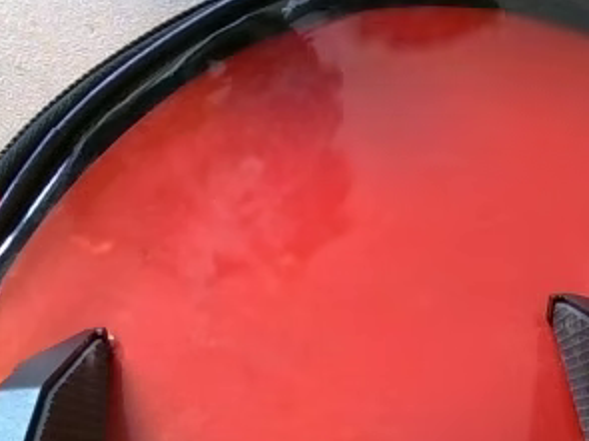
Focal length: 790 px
Estimate depth: pixel <32, 82>. Measure in centimeters. Roughly is fine.
Answer:
approximately 16 cm
Which has the larger depth value, pixel <146, 8> or the ping-pong paddle at pixel <366, 194>?
Answer:
pixel <146, 8>
Depth reading at pixel <18, 216>? Measure in centimeters. Roughly is fine.
Answer:
approximately 14 cm
If I'm looking through this camera, how far away is pixel <400, 346>? Measure in centimeters. Roughly is fine.
Answer:
approximately 13 cm
What's the distance to pixel <50, 280> from the camera position? Measure in centimeters. Roughly is fine.
Answer:
approximately 14 cm
Can you tell how far pixel <314, 144> is from the camera? Measure in centimeters. Roughly is fine.
Answer:
approximately 15 cm
If you stretched a string from pixel <32, 82> straight to the ping-pong paddle at pixel <366, 194>, how long would it be? Measure in centimeters. Roughly is fine.
Answer:
approximately 7 cm
